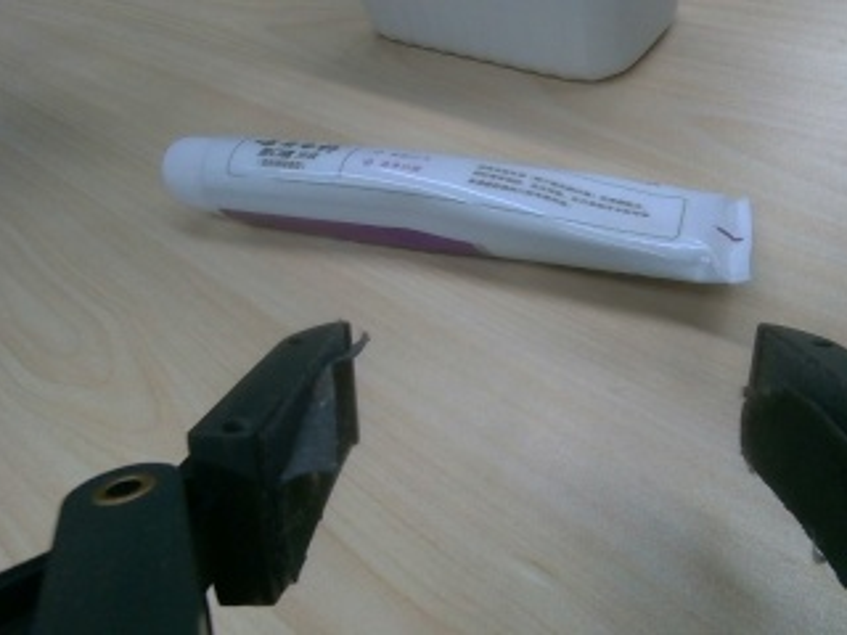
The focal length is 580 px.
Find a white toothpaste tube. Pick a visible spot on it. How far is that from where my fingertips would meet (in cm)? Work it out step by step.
Where the fingertips would meet: pixel (542, 350), depth ≈ 11.2 cm
White toothpaste tube: pixel (424, 202), depth ≈ 17.4 cm
Ahead = object depth - fingertip depth = 17.4 - 11.2 = 6.2 cm
Right of the fingertips ≈ -3.0 cm
Down from the fingertips ≈ -4.1 cm
Distance = sqrt(ahead^2 + right^2 + down^2) = sqrt(6.2^2 + (-3.0)^2 + (-4.1)^2) = 8.0 cm
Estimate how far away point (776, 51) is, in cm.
22.7
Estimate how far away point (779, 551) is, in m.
0.12
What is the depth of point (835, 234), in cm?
17.1
